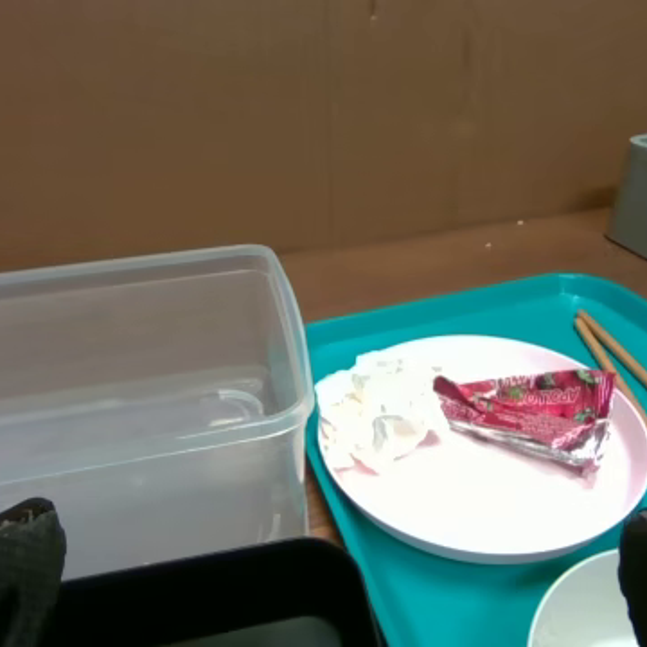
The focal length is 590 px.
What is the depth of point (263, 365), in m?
0.395
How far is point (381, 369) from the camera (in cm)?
38.4
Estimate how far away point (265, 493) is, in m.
0.247
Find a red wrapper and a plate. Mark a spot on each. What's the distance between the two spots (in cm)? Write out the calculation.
Red wrapper: pixel (541, 414), depth ≈ 32.6 cm
Plate: pixel (480, 504), depth ≈ 30.6 cm
Difference in the image plane ≈ 5.9 cm
Depth difference = 32.6 - 30.6 = 2.0 cm
Distance = √(difference in the image plane² + depth difference²) = √(5.9² + 2.0²) = 6.2 cm
